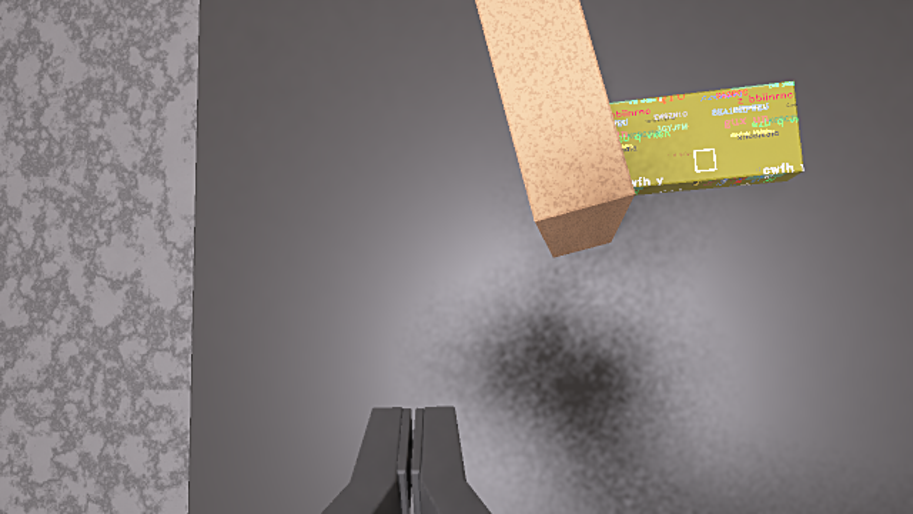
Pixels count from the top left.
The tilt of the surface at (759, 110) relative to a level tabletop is 0°.
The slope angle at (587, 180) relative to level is 0°.
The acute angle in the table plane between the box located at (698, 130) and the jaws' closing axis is 3°.
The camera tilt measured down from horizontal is 79°.
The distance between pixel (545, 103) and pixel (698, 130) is 0.17 metres.
